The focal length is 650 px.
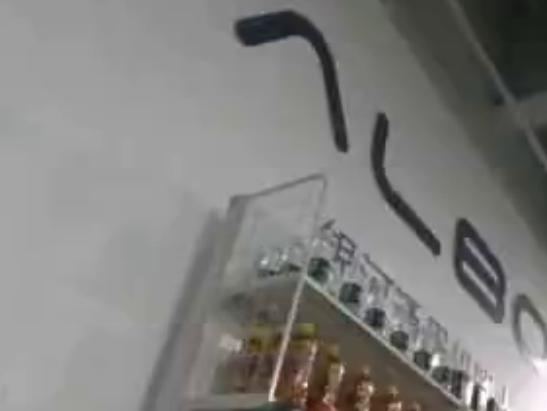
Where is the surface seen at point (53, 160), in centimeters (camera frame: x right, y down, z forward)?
(-31.3, -6.2, 103.5)

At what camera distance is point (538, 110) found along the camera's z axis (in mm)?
2386

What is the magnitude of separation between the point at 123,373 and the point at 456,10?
5.871 ft

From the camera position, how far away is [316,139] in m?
1.53

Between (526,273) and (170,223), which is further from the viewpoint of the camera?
(526,273)

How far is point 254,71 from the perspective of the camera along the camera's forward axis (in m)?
1.44

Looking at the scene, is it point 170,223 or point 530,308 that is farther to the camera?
point 530,308

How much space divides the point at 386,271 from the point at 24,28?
3.074 feet

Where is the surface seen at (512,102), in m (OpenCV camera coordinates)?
(0.906, -0.397, 2.364)

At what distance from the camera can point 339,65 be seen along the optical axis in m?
1.70

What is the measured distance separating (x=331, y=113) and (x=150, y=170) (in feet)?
1.96

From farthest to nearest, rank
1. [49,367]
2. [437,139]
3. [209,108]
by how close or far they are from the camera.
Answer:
[437,139]
[209,108]
[49,367]

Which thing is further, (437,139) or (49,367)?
(437,139)

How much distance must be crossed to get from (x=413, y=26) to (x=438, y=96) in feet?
0.78

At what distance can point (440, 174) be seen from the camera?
196.5cm

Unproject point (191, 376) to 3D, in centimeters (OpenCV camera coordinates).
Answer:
(-12.4, 26.9, 104.0)

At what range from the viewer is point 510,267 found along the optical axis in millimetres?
2176

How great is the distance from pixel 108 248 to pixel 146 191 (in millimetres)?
129

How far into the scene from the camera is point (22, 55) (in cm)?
105.3

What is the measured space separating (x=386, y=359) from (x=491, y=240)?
110.6 centimetres

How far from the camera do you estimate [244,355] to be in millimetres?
1061

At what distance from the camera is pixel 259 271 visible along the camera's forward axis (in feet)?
3.85

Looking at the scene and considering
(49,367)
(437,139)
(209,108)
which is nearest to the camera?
(49,367)
